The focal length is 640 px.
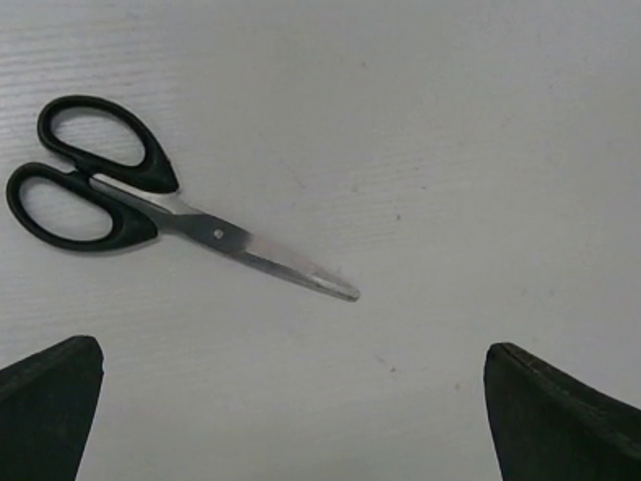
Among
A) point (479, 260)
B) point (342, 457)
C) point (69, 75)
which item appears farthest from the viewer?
point (479, 260)

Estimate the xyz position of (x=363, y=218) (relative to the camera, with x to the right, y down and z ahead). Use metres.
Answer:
(0.020, -0.010, 0.302)

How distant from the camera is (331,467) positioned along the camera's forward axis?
0.952ft

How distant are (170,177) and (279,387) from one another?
0.105m

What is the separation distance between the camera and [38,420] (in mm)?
114

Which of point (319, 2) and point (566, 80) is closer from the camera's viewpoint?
point (319, 2)

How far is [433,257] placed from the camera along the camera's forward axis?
311 mm

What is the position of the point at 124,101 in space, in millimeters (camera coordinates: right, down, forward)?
(-84, -59, 275)

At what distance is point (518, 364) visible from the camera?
0.413 ft

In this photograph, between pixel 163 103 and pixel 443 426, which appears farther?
pixel 443 426

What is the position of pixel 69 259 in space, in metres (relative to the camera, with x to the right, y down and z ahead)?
(-0.105, 0.008, 0.264)

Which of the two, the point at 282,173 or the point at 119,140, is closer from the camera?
the point at 119,140

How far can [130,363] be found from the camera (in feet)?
0.881

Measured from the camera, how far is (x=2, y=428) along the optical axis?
0.101 metres

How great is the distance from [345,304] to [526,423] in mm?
180

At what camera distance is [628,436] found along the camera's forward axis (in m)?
0.088

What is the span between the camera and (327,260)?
296 millimetres

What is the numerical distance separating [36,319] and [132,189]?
0.220 feet

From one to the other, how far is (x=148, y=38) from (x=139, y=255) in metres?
0.095

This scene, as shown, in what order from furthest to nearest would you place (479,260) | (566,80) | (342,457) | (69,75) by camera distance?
(566,80) → (479,260) → (342,457) → (69,75)

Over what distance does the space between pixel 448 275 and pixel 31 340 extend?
19.1 centimetres

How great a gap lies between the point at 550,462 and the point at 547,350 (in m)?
0.233

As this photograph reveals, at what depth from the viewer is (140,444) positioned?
0.877 feet
